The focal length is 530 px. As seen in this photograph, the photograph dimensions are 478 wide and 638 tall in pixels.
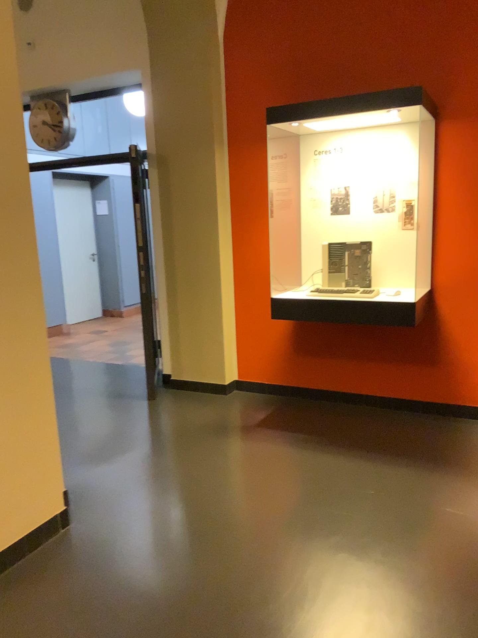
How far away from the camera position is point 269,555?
224cm

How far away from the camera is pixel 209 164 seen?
4.05 meters

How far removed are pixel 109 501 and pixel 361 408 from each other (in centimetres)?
194

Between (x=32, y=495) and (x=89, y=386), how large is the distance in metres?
2.35

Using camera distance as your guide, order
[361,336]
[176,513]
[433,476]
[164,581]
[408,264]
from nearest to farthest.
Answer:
[164,581] < [176,513] < [433,476] < [408,264] < [361,336]

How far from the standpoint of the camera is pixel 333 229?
382 cm

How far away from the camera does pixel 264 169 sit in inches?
157

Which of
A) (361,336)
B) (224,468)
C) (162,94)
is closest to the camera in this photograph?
(224,468)

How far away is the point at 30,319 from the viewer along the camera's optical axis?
2.28 m

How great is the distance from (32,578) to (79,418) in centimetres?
181

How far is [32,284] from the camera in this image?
2297mm

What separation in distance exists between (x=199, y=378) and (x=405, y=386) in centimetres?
166

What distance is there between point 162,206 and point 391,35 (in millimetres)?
2067

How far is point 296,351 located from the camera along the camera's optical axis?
416cm

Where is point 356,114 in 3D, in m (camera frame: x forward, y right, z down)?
(3.18, 0.71, -1.18)

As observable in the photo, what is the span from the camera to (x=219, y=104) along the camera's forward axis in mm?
3979

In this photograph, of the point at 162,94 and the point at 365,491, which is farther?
the point at 162,94

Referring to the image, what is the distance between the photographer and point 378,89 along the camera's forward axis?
11.3 feet

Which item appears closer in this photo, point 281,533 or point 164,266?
point 281,533

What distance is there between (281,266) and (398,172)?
43.5 inches

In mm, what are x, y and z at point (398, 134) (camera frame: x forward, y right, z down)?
(3471, 1048, -1158)

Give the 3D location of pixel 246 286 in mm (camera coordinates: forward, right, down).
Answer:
(4266, 69, -204)
